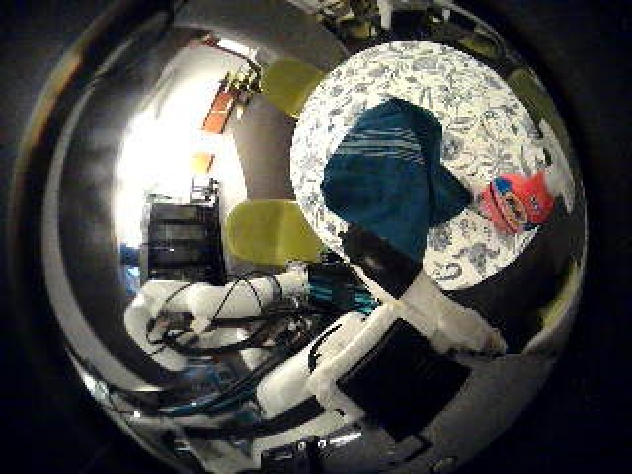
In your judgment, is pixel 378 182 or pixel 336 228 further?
pixel 336 228

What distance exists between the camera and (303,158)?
58.1 centimetres

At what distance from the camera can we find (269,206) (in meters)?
1.10

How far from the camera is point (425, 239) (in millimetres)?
298

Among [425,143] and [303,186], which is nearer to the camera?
[425,143]

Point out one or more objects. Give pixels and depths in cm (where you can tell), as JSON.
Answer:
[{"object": "cloth", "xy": [390, 174], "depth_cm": 33.1}, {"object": "bottle", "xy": [520, 200]}, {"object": "table", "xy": [459, 79]}]

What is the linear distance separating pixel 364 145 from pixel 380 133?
0.06 metres

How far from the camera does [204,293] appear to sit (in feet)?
0.94

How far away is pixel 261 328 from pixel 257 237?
0.82 meters

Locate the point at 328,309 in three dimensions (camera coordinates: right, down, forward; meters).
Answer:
(0.056, 0.300, 0.567)

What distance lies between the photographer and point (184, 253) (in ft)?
9.99

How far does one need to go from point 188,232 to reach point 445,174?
15.055 ft

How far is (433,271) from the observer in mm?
294

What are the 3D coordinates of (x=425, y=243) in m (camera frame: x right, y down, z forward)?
(0.258, 0.021, 0.300)

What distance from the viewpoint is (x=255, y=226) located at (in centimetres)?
106.4

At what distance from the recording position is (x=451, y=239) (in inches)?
10.58

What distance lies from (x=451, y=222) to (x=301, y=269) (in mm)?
562

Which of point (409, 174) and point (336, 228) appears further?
point (336, 228)
